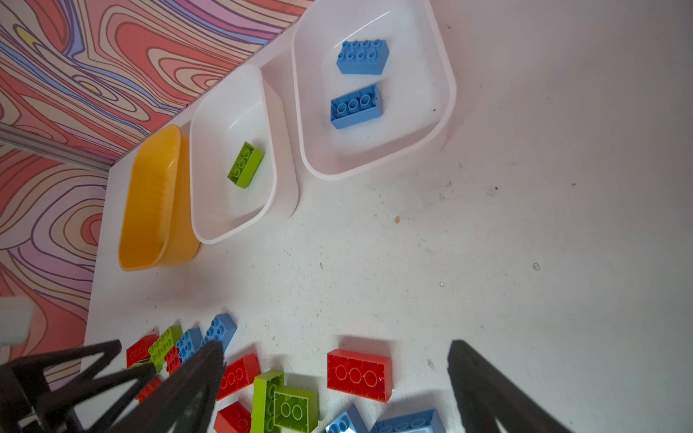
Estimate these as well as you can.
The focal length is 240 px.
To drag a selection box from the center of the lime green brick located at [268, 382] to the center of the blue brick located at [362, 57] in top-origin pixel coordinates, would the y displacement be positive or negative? negative
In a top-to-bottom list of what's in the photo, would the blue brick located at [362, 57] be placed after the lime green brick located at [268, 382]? no
